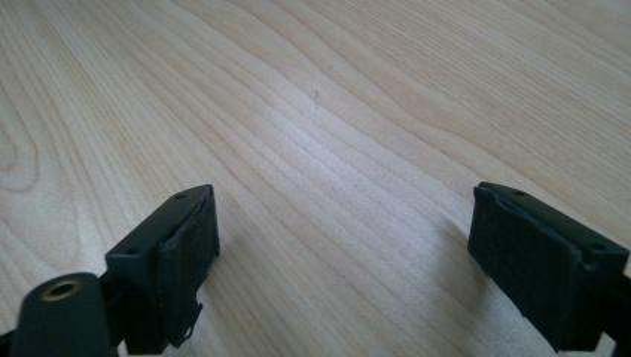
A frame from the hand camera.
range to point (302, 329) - 3.6 in.
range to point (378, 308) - 3.7 in.
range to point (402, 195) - 4.4 in.
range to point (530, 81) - 5.4 in.
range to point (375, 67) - 5.5 in.
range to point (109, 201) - 4.3 in.
